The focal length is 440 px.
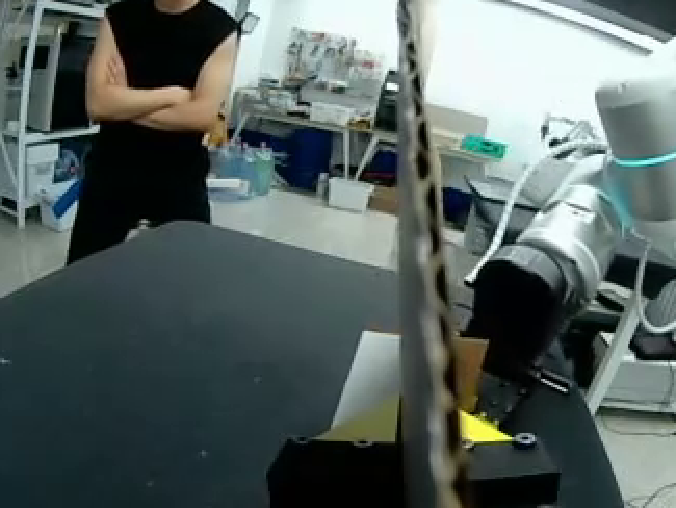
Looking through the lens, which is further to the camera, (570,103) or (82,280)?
(570,103)

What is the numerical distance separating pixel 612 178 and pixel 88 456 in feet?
1.725

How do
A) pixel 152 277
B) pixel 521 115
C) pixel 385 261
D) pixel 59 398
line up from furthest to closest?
pixel 521 115 → pixel 385 261 → pixel 152 277 → pixel 59 398

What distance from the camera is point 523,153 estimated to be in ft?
14.386

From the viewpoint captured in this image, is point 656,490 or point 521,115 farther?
point 521,115

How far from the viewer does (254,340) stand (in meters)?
0.471

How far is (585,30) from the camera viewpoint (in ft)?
12.770

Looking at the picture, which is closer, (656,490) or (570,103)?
(656,490)

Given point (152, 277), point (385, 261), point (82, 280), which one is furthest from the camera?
point (385, 261)

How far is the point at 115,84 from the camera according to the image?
1015mm

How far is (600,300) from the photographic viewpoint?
193.6 cm

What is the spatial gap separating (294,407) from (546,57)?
4.921m

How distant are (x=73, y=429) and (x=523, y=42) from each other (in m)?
5.034

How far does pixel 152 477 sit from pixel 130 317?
0.765 feet

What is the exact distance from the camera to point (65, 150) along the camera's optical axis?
264.5cm

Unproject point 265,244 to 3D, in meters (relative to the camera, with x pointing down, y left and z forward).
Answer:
(-0.016, 0.125, 0.749)

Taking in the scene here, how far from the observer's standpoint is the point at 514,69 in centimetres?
419.8

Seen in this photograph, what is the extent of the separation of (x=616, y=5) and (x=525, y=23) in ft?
3.512

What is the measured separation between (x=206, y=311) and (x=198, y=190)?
81.7cm

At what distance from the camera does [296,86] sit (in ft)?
15.329

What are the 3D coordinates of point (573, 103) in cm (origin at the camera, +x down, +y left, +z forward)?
(-168.0, -253.9, 413.4)

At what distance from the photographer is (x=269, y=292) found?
0.588 metres

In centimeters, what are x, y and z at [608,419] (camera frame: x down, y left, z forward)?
(71.9, -110.2, 149.8)
